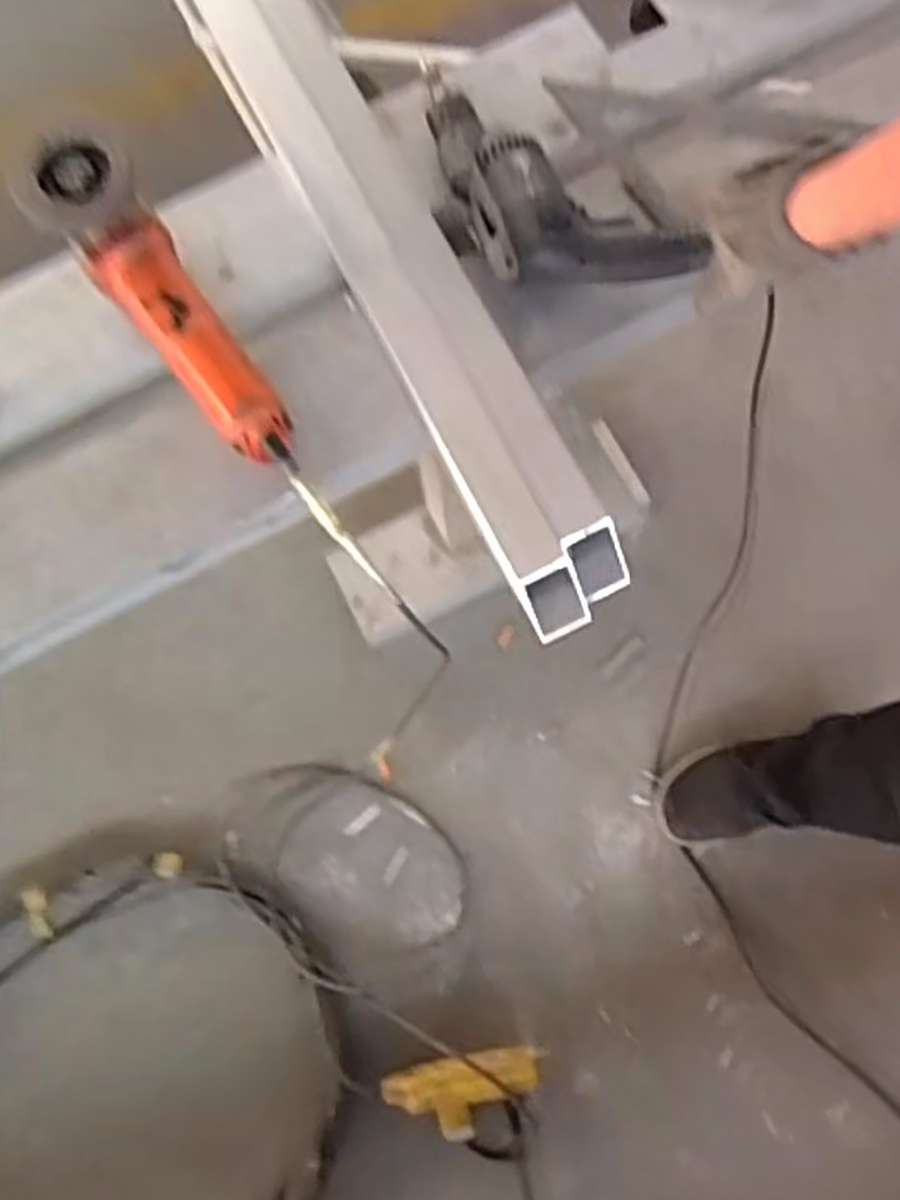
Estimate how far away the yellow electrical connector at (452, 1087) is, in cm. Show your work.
Edges: (381, 1097), (539, 1066)
Real span ~ 17.7 cm
Span in the image = sqrt((539 - 381)**2 + (1097 - 1066)**2) = 161 px
Focal length ~ 990 px
Distance = focal length * real span / span in the image = 990 * 17.7 / 161 = 108.8 cm
